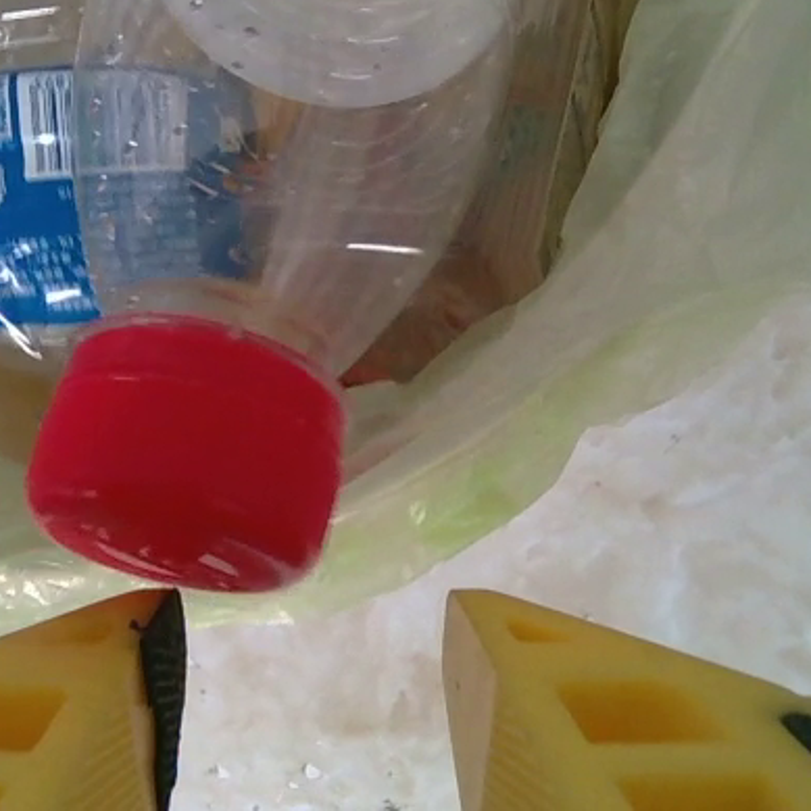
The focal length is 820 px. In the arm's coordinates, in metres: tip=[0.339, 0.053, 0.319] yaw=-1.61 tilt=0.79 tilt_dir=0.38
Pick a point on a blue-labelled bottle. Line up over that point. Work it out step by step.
Blue-labelled bottle: at (15, 217)
Going straight down, the gripper lands at: (561, 557)
Gap right in the image ~ -0.065 m
Gap up in the image ~ 0.067 m
Image right, in the arm's axes = (cos(yaw), sin(yaw)) = (cos(-1.61), sin(-1.61)) = (-0.039, -0.999)
Image up, in the arm's axes = (-sin(yaw), cos(yaw)) = (0.999, -0.039)
Move = gap right * image right + gap up * image up = -0.065 * (-0.039, -0.999) + 0.067 * (0.999, -0.039) = (0.069, 0.062) m
Target = tip + move = (0.339, 0.053) + (0.069, 0.062) = (0.408, 0.115) m
Length of the move = sqrt(0.069**2 + 0.062**2) = 0.093 m
Already lined up (within 0.02 m)? 0.093 >= 0.02, so no
